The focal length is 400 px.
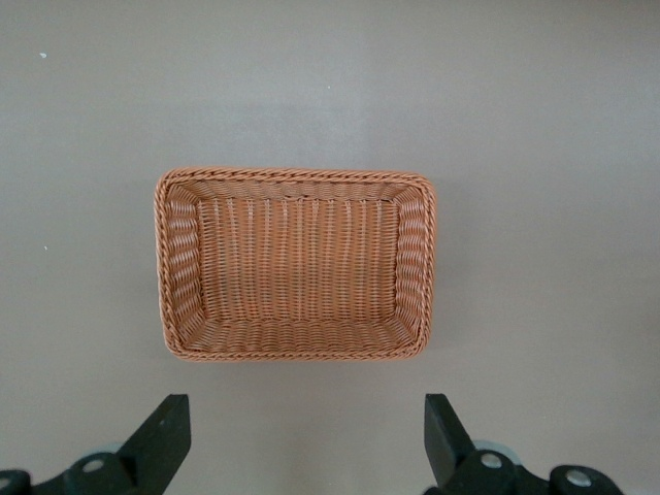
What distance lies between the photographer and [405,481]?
0.626 meters

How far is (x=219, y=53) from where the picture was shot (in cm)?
50.8

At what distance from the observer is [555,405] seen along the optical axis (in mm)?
624

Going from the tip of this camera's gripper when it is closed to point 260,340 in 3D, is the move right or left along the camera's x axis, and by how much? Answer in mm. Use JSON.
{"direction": "left", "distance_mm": 87}

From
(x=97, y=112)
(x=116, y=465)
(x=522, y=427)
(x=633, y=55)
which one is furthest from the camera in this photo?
(x=522, y=427)

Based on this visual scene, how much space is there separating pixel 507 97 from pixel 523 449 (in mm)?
538

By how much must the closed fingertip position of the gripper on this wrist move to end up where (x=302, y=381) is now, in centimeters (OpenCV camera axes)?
(-3.5, 12.8, 42.3)

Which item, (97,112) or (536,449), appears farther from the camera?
(536,449)

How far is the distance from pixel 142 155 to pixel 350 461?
1.760 ft

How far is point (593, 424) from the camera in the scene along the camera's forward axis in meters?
0.635

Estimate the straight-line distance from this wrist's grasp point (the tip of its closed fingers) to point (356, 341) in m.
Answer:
0.382

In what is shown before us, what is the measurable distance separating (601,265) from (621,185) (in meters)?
0.120

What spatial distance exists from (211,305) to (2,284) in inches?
10.99

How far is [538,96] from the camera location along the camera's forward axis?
1.790ft

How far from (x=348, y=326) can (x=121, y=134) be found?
396 millimetres

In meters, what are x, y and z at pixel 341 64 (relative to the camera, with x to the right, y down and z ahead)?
(0.011, -0.245, 0.521)

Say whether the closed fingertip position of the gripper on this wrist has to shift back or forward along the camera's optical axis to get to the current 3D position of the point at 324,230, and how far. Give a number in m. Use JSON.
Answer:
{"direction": "forward", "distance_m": 0.386}

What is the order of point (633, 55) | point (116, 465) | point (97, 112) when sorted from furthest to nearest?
point (633, 55), point (97, 112), point (116, 465)

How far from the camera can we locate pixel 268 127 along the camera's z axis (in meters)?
0.527

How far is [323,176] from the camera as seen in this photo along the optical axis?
483mm

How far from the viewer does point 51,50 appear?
0.493m

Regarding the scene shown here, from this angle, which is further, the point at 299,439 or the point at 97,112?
the point at 299,439

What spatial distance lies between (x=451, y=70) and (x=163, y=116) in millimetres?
384

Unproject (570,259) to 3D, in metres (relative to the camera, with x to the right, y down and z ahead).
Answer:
(0.352, 0.011, 0.587)

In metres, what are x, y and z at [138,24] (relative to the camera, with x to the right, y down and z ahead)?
(-0.244, -0.285, 0.496)

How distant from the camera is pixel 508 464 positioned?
102 millimetres

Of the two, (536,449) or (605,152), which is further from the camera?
(536,449)
